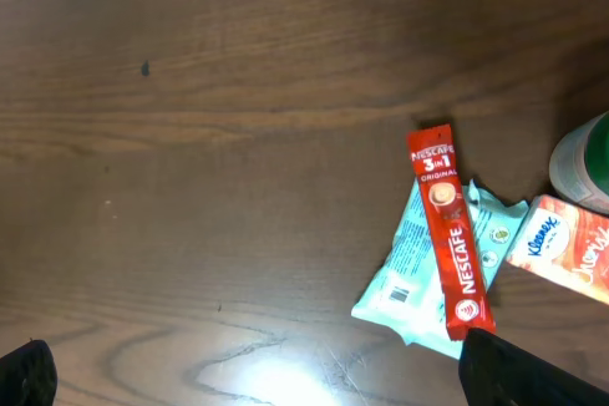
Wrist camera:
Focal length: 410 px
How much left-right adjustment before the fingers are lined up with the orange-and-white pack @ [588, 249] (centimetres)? It comes to 22.6 centimetres to the right.
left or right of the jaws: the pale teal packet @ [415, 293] Should be right.
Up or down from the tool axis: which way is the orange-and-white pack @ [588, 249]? Shift down.
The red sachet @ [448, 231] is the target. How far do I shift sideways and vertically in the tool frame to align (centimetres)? The alignment correction needed for the red sachet @ [448, 231] in the gripper frame is 14.3 centimetres to the right and 5.4 centimetres down.
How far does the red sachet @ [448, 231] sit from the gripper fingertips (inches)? The red sachet @ [448, 231] is 9.6 inches away.
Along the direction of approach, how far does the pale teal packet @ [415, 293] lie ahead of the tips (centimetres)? Approximately 18.2 centimetres.
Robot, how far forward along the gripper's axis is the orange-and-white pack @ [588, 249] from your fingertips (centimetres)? 16.5 centimetres along the approach axis.
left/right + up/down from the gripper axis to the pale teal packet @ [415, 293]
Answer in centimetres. You'd move 12.4 centimetres to the right and 10.3 centimetres down.
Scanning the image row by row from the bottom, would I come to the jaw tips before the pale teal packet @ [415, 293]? Yes.
